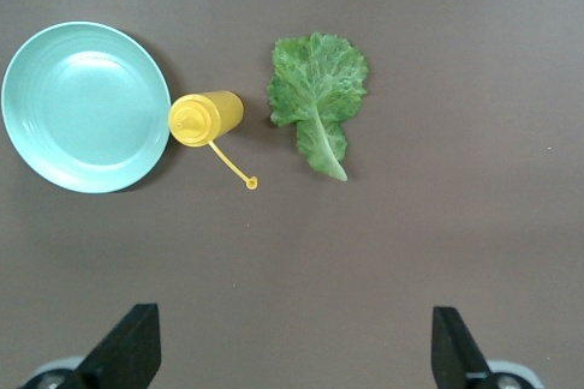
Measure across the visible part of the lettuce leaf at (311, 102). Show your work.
Physical span ~ 14.1 cm
Edges: (300, 152), (328, 33)
Span in the image = sqrt((328 - 300)**2 + (152 - 33)**2) = 122 px
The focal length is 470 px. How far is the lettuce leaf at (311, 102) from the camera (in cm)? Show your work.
Depth = focal length * physical span / span in the image = 470 * 14.1 / 122 = 54.3 cm
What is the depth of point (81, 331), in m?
0.607
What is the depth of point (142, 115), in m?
0.552
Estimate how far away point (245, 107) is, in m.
0.556
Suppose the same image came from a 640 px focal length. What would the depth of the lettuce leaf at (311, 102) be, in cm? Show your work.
Depth = focal length * physical span / span in the image = 640 * 14.1 / 122 = 74.0 cm
